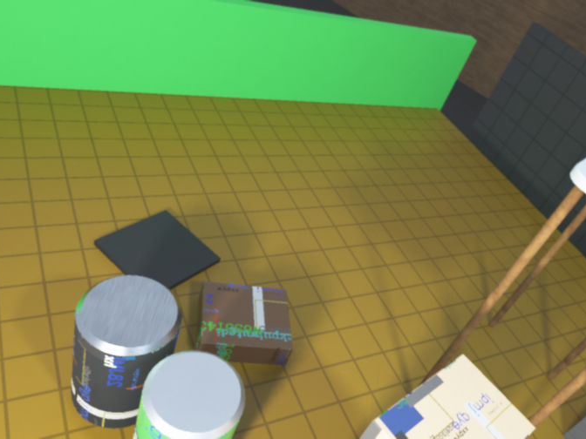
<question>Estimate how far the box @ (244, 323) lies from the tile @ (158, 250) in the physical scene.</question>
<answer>13.8 cm.</answer>
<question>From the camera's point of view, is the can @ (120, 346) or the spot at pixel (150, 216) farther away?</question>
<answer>The spot at pixel (150, 216).</answer>
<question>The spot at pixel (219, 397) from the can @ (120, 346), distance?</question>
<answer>7.9 cm.</answer>
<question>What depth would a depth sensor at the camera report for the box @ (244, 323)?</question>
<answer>51.9 cm.</answer>
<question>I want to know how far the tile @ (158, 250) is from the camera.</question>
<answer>58.8 cm.</answer>
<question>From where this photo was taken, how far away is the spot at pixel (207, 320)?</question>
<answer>51.0 cm.</answer>
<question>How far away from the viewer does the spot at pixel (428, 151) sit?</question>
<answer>95.5 cm.</answer>
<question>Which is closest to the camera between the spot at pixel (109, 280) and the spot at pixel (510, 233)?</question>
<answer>The spot at pixel (109, 280).</answer>
